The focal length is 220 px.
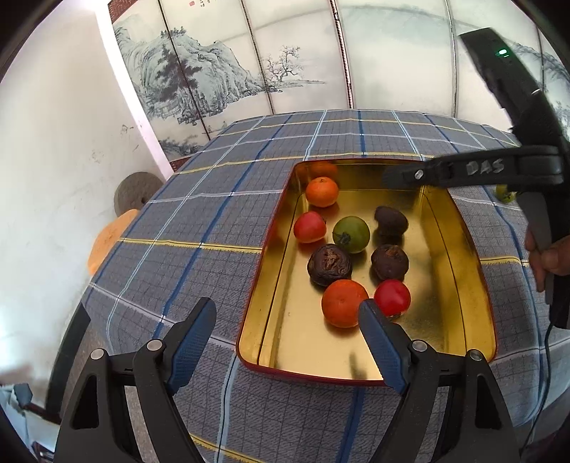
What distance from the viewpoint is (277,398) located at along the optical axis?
0.448 ft

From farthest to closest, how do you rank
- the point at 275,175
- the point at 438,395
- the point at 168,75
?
the point at 168,75
the point at 275,175
the point at 438,395

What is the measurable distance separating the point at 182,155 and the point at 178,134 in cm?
18.5

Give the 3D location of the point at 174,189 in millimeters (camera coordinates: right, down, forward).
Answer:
(-237, -110, 417)

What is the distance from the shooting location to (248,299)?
0.146m

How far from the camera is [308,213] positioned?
0.730ft

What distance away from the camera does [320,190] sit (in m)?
0.249

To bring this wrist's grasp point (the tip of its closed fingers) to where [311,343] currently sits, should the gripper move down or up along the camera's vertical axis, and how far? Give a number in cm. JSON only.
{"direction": "down", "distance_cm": 4.8}

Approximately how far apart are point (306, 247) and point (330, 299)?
0.083 meters

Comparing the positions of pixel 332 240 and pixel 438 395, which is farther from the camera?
pixel 332 240

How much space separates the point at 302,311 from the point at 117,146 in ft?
5.672

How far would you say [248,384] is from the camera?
0.483 feet

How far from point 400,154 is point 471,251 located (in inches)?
10.32

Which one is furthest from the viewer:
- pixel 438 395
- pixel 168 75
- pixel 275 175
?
pixel 168 75

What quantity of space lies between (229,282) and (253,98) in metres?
1.195

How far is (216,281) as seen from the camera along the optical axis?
0.227 meters

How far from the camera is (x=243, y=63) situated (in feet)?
2.924

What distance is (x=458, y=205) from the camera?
22.1cm

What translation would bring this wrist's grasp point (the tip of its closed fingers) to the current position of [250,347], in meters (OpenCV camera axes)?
(-0.025, 0.042, 0.012)

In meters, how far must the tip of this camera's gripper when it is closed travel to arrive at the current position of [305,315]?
0.061

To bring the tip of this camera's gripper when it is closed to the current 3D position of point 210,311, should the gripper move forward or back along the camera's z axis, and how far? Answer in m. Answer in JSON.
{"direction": "back", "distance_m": 0.028}

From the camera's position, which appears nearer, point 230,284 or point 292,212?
point 230,284

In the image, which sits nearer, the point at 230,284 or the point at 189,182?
the point at 230,284

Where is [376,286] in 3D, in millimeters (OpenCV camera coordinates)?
(82, 41, 184)

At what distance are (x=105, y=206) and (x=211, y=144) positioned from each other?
1184mm

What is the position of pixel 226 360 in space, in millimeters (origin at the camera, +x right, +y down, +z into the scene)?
(-51, 103, 165)

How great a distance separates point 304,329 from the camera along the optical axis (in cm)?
17.2
